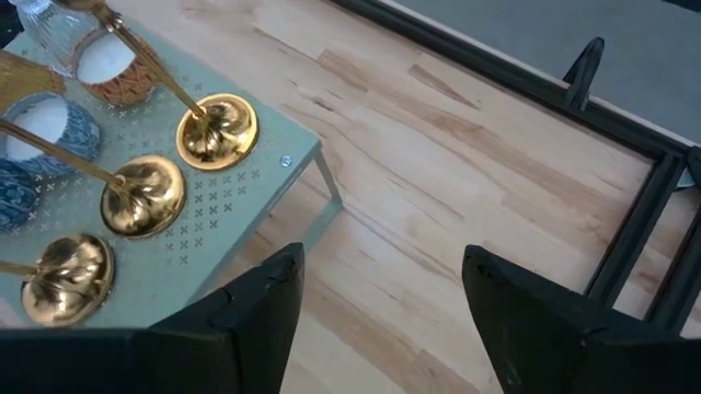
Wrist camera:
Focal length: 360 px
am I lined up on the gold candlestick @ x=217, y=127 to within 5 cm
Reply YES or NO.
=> NO.
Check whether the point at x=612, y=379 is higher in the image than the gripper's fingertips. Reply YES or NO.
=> NO.
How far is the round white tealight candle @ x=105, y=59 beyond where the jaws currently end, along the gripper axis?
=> 20 cm.
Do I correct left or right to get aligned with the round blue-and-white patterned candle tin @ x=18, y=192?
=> Left.
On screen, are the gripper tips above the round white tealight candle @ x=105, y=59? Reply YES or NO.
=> NO.
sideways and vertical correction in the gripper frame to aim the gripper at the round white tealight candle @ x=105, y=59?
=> Left by 21 cm, up by 6 cm.
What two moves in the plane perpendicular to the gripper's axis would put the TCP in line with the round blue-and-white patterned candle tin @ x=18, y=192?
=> Left by 26 cm, down by 3 cm.
